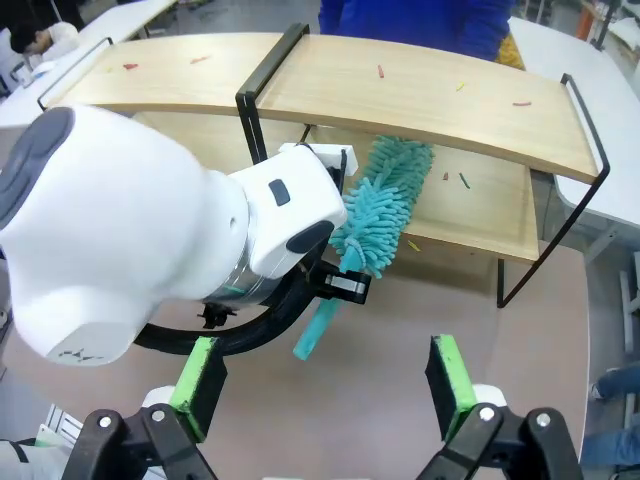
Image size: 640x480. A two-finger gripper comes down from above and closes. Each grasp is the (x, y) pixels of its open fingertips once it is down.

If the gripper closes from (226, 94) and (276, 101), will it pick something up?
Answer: No

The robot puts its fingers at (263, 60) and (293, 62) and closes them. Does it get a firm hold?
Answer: Yes

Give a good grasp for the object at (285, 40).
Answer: [[259, 60], [298, 61]]

